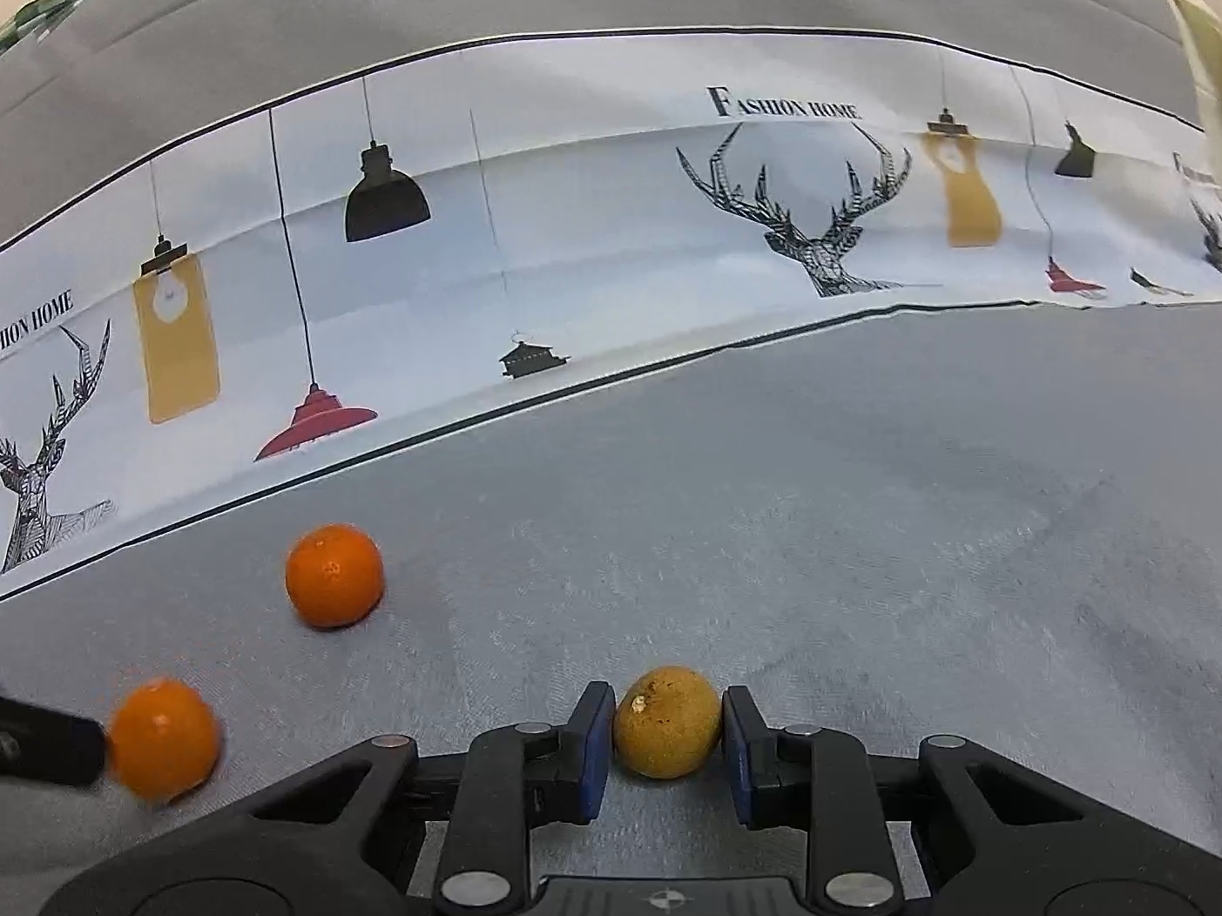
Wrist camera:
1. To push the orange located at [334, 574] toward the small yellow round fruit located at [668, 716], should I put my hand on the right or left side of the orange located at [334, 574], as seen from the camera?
left
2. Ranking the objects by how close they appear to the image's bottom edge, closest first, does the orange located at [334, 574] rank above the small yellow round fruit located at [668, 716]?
no
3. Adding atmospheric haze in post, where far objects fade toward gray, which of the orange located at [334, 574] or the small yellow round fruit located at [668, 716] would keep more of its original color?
the small yellow round fruit
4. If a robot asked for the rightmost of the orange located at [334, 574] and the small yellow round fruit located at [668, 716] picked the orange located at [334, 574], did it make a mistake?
yes
